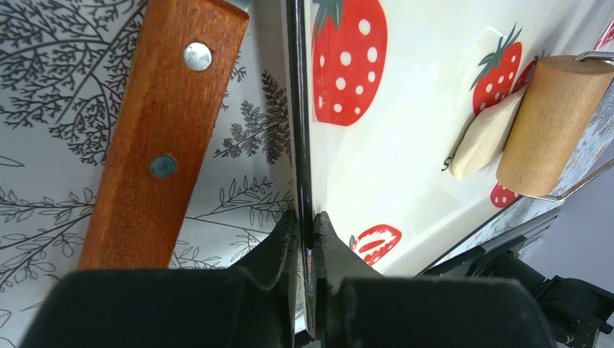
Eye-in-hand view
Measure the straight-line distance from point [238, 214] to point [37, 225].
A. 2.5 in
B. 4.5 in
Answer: A.
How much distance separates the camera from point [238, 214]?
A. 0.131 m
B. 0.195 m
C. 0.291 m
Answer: A.
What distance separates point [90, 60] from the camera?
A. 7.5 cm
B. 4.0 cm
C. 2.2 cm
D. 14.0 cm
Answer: A.
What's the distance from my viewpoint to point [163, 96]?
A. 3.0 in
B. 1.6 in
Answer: A.
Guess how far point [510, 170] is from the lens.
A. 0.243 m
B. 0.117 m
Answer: A.
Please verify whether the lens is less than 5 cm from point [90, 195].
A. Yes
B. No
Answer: B.
